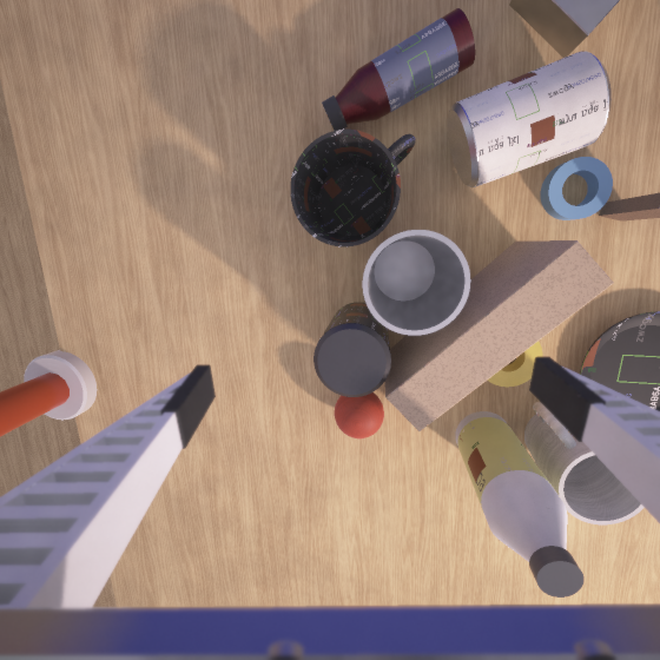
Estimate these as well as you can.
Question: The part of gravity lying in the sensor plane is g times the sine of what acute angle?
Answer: ~15°

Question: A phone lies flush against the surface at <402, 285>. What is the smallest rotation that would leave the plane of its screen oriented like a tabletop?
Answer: ~0°

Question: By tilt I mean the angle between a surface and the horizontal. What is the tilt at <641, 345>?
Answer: ~0°

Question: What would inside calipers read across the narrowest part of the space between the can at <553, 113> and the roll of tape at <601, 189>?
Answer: ~0.009 metres

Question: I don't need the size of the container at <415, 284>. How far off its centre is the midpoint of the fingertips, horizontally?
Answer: ~0.033 metres

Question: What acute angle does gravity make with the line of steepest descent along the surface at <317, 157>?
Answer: ~3°

